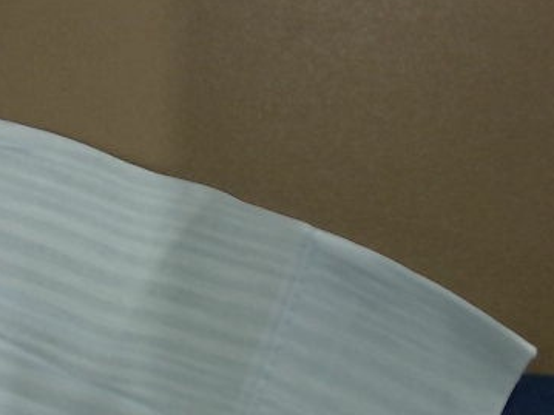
If I'm looking through this camera, how far away is pixel <213, 264>? No need to be exact.

16 cm

What distance is pixel <423, 398> from the camera at? No need to be exact.

15 cm

Estimate how far from the lens pixel <525, 215> is. No need to be exact.

15 cm

Please tell me the depth of pixel <198, 54> as seen from the camera. No need to be exact.

16 cm

Please estimate how far pixel <290, 51> lies from pixel <202, 25>. No need to be exact.

2 cm

